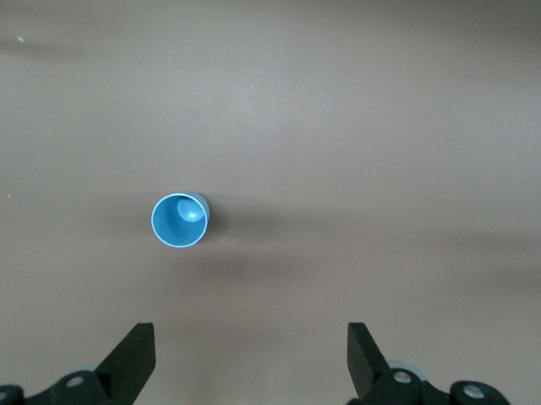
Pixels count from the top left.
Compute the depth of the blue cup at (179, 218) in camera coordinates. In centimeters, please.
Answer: approx. 54.5 centimeters
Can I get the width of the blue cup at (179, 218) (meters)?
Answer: approx. 0.092 meters
